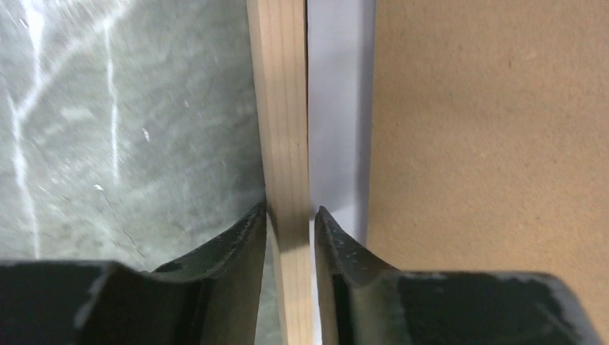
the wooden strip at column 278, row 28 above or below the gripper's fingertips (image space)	Above.
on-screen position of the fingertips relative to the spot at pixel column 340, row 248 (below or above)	Above.
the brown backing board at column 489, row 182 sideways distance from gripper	10 centimeters right.
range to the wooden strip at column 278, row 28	11 centimeters.
